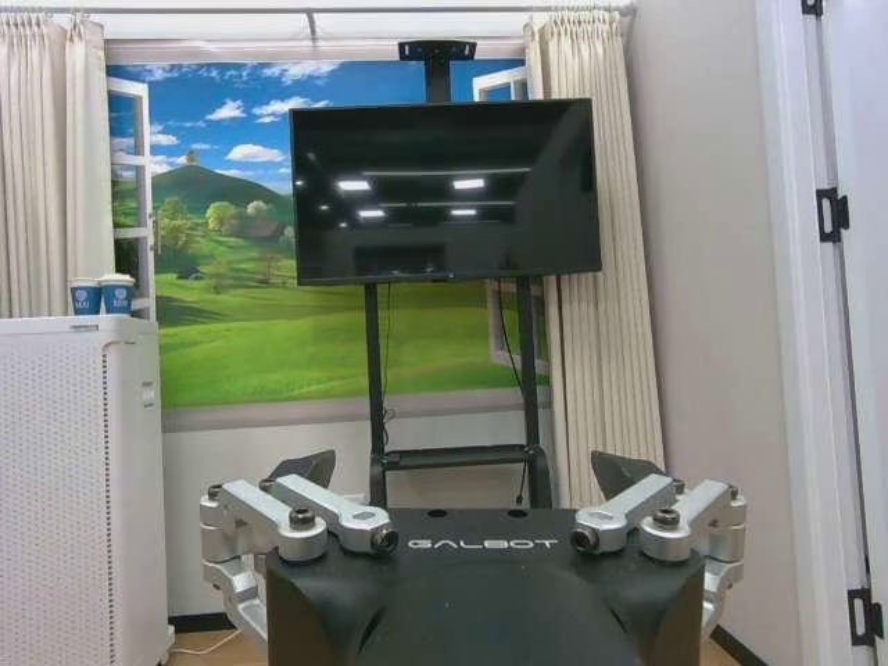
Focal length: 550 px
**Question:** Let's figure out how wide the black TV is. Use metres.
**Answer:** Looks like 0.56 meters.

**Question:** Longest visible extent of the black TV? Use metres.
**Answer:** around 0.95 meters

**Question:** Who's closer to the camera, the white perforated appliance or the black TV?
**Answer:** It looks like the white perforated appliance is nearer.

